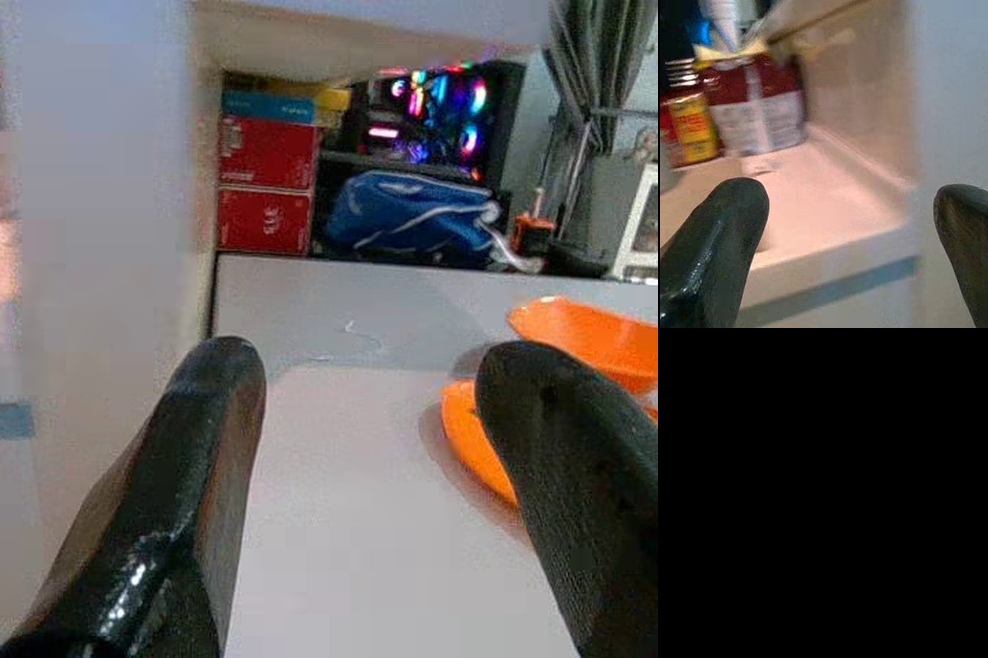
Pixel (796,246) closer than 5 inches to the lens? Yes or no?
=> no
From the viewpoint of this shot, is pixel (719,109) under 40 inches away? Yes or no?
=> yes
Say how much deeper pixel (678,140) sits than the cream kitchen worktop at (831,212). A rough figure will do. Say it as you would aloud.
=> nine inches
